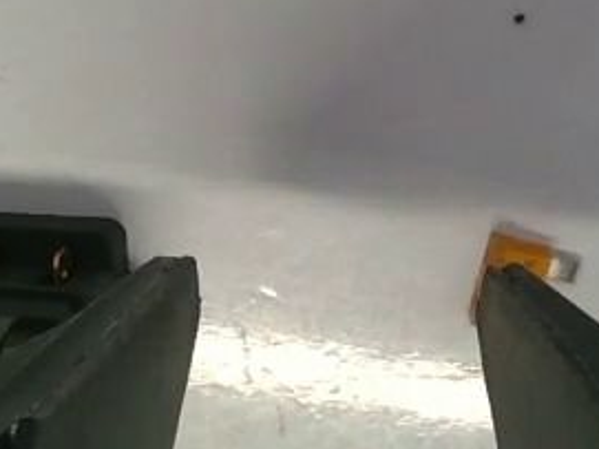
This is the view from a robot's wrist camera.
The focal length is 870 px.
Question: At what distance from the camera does the point at 376,319 appear?
(A) 279 mm
(B) 179 mm
Answer: (B) 179 mm

Question: From the camera, how far is the point at 191,100?
(A) 341 mm
(B) 168 mm
(C) 83 mm
Answer: (B) 168 mm

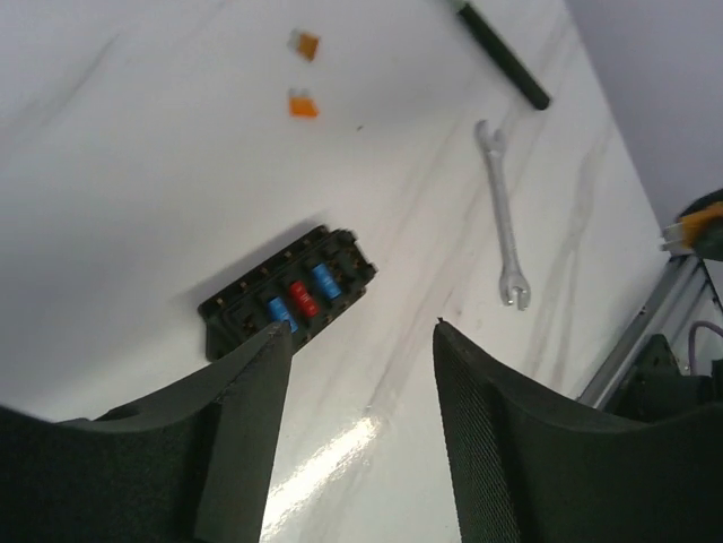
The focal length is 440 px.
Question: At what distance from the camera does the point at 478,196 appear?
(A) 383 mm
(B) 224 mm
(C) 131 mm
(D) 77 mm
Answer: (A) 383 mm

Question: From the camera, how far is the point at 458,503?
(A) 31 mm
(B) 47 mm
(C) 74 mm
(D) 114 mm
Answer: (D) 114 mm

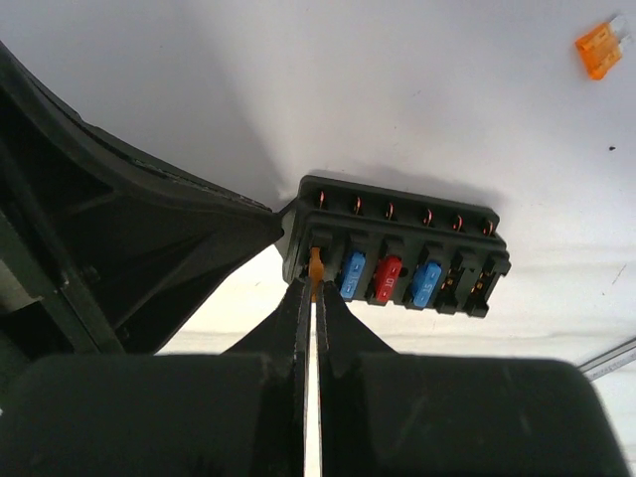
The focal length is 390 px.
Question: At what distance from the camera does the point at 447,58 appear?
(A) 263 mm
(B) 152 mm
(C) 88 mm
(D) 455 mm
Answer: (B) 152 mm

Question: From the camera, how far is the point at 128,167?
(A) 102 mm
(B) 222 mm
Answer: (A) 102 mm

